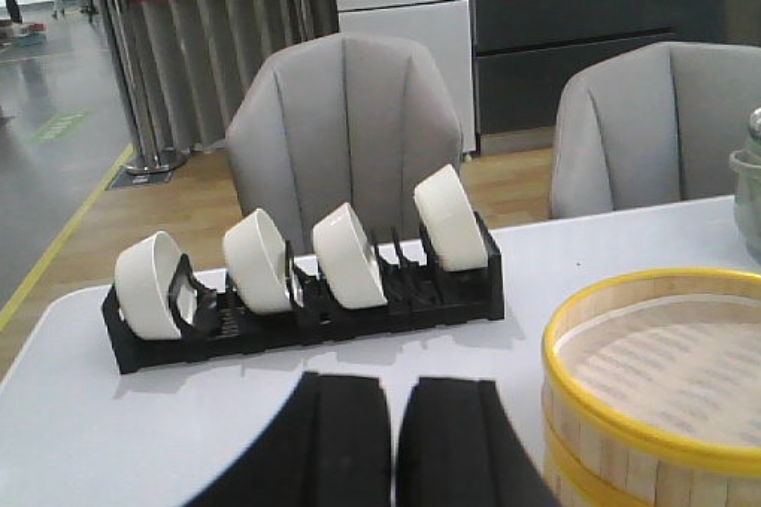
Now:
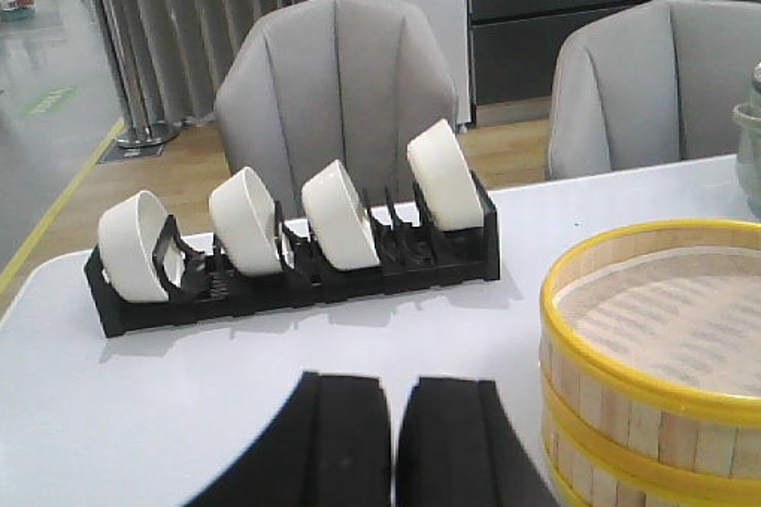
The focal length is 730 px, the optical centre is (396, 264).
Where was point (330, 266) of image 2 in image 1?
[339, 305]
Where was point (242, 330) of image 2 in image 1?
[253, 367]
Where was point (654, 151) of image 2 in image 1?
[655, 188]
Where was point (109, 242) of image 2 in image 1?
[125, 281]
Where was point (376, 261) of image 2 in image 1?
[383, 301]
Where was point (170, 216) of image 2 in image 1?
[184, 255]
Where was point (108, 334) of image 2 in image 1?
[122, 371]
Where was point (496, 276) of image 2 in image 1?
[499, 316]
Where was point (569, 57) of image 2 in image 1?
[571, 98]
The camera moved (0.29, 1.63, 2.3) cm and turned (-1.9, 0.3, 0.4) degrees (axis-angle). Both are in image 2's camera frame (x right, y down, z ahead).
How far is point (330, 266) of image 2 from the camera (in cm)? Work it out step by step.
Match in image 1: (339, 305)
Lens distortion: small
Without the rotation = (339, 305) rotated by (1.9, -0.3, -0.4) degrees = (335, 281)
Shift in y = 281 - 266 = 15 px
Pixels from centre = 281 - 264 = 17 px
Depth = (focal length · move down - pixels from centre · move ahead) / shift = (730 · 1.63 - 17 · 2.3) / 15 = (1189.9 - 39.1) / 15 = 1150.8 / 15 = 76.7 cm
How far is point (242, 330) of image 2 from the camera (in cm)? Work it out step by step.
Match in image 1: (253, 367)
Lens distortion: small
Without the rotation = (253, 367) rotated by (1.9, -0.3, -0.4) degrees = (250, 344)
Shift in y = 344 - 330 = 14 px
Pixels from centre = 344 - 264 = 80 px
Depth = (focal length · move down - pixels from centre · move ahead) / shift = (730 · 1.63 - 80 · 2.3) / 14 = (1189.9 - 184) / 14 = 1005.9 / 14 = 71.8 cm
